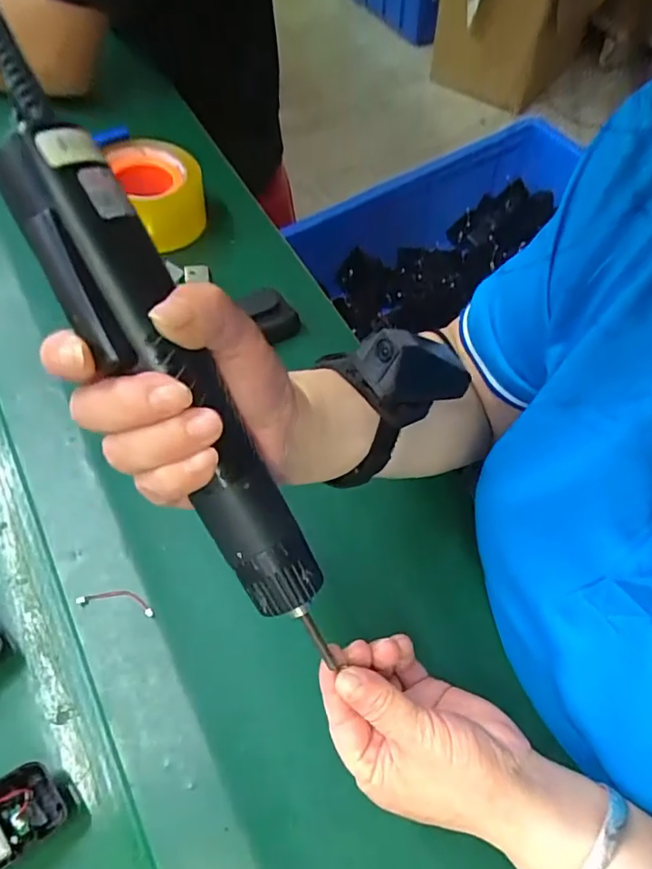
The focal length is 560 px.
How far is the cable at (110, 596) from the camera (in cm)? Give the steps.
Endpoints: (75, 599), (154, 611)
Real size ≈ 5.4 cm
Size in the image = sqrt((154 - 75)^2 + (611 - 599)^2) = 80 px
Depth = focal length * real size / size in the image = 560 * 5.4 / 80 = 37.8 cm
